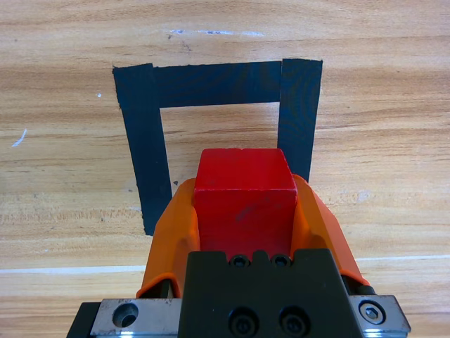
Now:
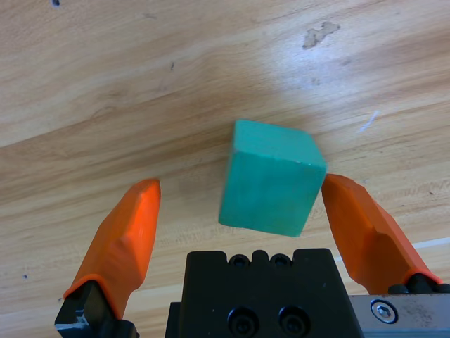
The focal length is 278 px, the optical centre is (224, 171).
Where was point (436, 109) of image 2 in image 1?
[81, 140]
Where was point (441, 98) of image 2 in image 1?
[83, 130]
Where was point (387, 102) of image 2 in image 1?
[33, 123]
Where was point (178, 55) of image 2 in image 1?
out of view
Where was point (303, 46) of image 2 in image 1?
out of view
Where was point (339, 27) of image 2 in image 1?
out of view
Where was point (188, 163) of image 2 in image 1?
out of view
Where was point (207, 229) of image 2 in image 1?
out of view
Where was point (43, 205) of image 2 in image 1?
out of view
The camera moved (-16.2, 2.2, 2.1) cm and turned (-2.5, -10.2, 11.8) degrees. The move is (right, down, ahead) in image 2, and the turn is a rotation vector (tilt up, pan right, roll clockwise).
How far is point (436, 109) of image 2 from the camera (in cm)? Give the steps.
Same point in image 1: (81, 140)
Lens distortion: small
Without the rotation = (81, 140) rotated by (2.5, 10.2, -11.8) degrees = (134, 153)
Shift in x = 134 − 436 = -302 px
Pixels from centre = 134 − 224 = -90 px
Depth = (focal length × move right − pixels from centre × move ahead) / shift = (278 × (-16.2) − (-90) × 2.1) / (-302) = (-4503.6 − (-189)) / (-302) = -4314.6 / (-302) = 14.3 cm
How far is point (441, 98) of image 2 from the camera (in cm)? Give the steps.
Same point in image 1: (83, 130)
Lens distortion: small
Without the rotation = (83, 130) rotated by (2.5, 10.2, -11.8) degrees = (134, 144)
Shift in x = 134 − 441 = -307 px
Pixels from centre = 134 − 224 = -90 px
Depth = (focal length × move right − pixels from centre × move ahead) / shift = (278 × (-16.2) − (-90) × 2.1) / (-307) = (-4503.6 − (-189)) / (-307) = -4314.6 / (-307) = 14.1 cm
